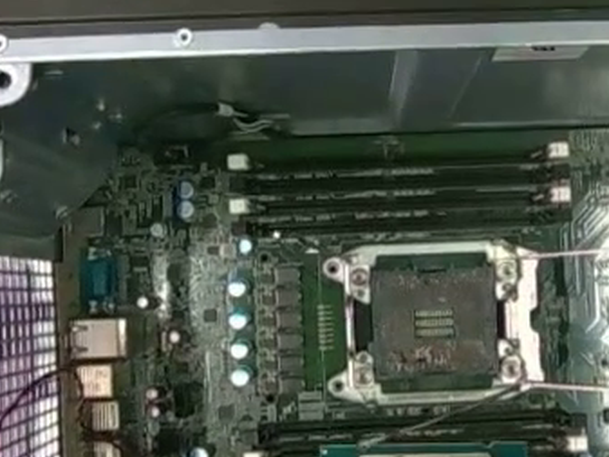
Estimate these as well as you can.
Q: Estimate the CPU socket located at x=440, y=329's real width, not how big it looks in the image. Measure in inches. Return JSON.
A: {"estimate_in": 3.4}
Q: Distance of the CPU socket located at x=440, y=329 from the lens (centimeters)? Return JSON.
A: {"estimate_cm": 34.1}
